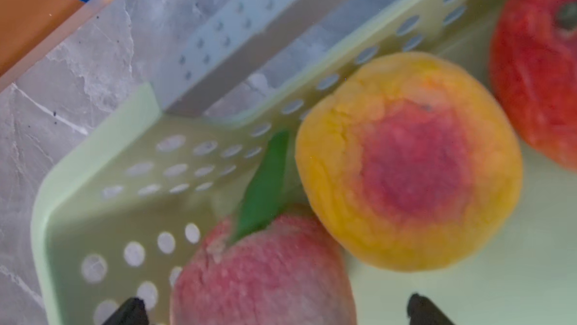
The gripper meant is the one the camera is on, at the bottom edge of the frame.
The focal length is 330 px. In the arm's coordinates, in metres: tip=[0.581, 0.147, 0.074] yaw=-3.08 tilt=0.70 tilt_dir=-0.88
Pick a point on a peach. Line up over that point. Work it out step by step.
Peach: pixel (265, 319)
Going straight down, the gripper lands at: (278, 316)
Offset right in the picture ≈ -0.001 m
Offset up in the picture ≈ 0.001 m
Picture right, in the arm's axes = (cos(yaw), sin(yaw)) = (cos(-3.08), sin(-3.08)) = (-0.998, -0.062)
Picture up, in the arm's axes = (-sin(yaw), cos(yaw)) = (0.062, -0.998)
Move = offset right · picture right + offset up · picture up = -0.001 · (-0.998, -0.062) + 0.001 · (0.062, -0.998) = (0.001, -0.001) m
Target = tip + move = (0.581, 0.147) + (0.001, -0.001) = (0.582, 0.146) m
Distance to move = √(0.001² + (-0.001)²) = 0.001 m
Lined up already (within 0.02 m)? 0.001 < 0.02, so yes
